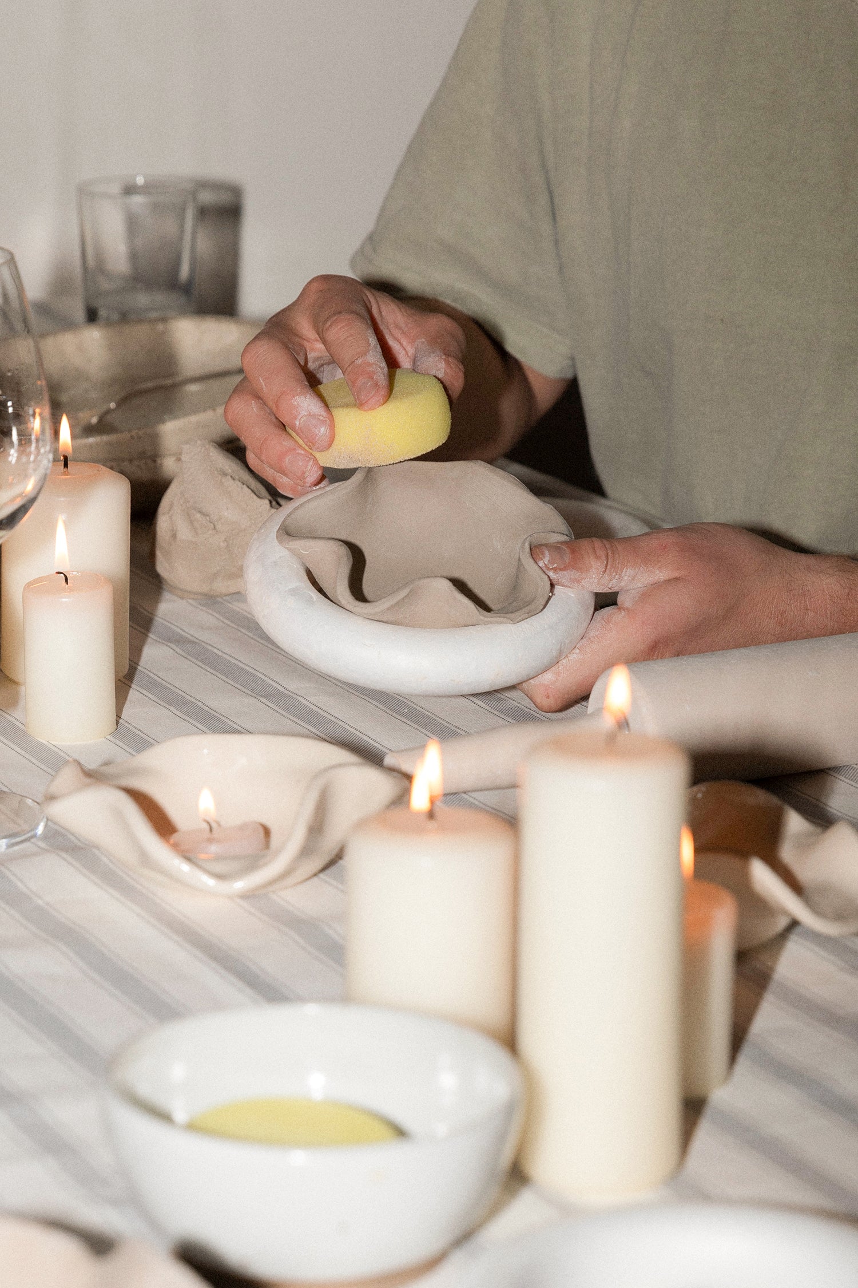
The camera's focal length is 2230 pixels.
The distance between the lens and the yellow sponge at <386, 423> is 104 centimetres.
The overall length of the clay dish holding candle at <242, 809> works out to 13 centimetres.
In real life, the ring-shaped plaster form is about 13 centimetres long.
